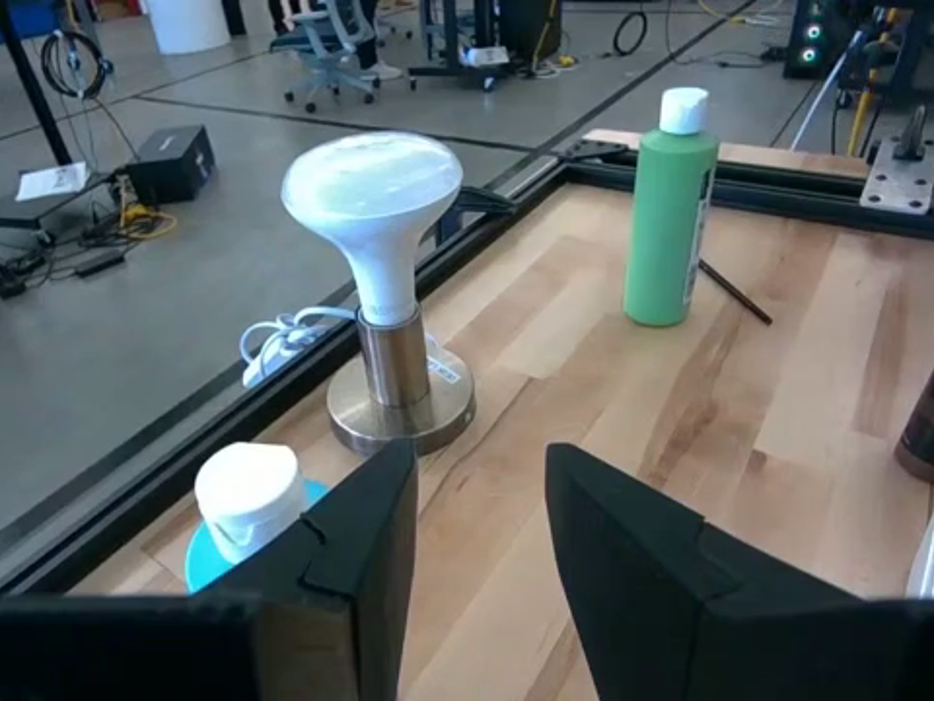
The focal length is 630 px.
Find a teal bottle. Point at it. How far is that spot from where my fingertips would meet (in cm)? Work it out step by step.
Where the fingertips would meet: pixel (482, 466), depth ≈ 11.0 cm
Teal bottle: pixel (680, 147), depth ≈ 39.5 cm
Ahead = object depth - fingertip depth = 39.5 - 11.0 = 28.5 cm
Right of the fingertips ≈ 15.1 cm
Down from the fingertips ≈ -15.1 cm
Straight-line distance = √(ahead² + right² + down²) = √(28.5² + 15.1² + (-15.1)²) = 35.6 cm
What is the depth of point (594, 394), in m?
0.419
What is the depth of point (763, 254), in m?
0.539
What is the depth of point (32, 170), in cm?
311.9
